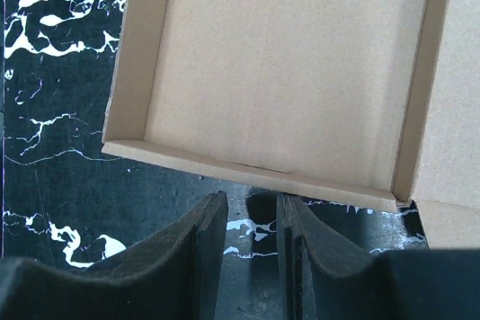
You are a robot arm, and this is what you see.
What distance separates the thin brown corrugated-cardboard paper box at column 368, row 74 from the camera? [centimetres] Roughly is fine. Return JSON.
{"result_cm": 16}
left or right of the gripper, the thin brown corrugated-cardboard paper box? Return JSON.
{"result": "right"}
